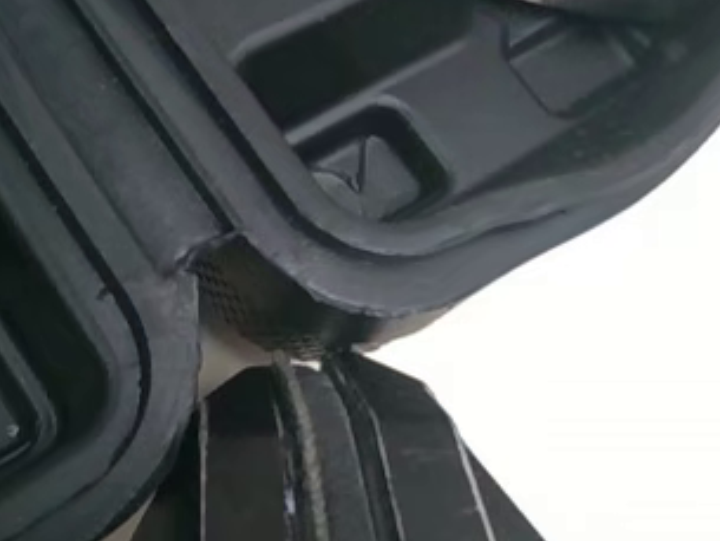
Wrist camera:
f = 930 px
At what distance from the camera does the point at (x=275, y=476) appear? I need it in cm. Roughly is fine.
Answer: 7 centimeters.
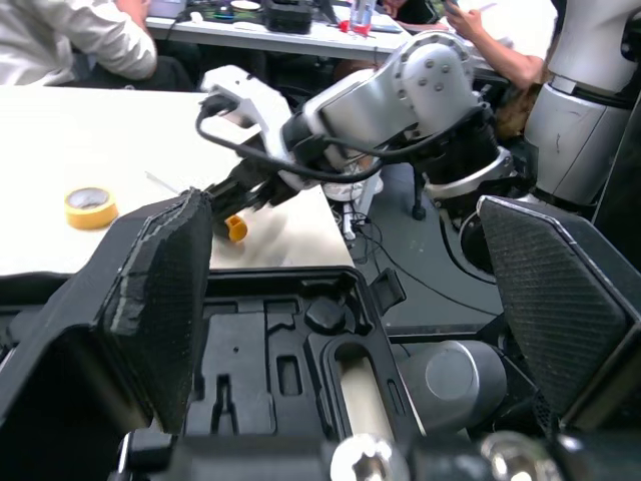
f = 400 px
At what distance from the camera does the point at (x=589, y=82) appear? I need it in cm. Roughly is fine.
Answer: 28 centimeters.
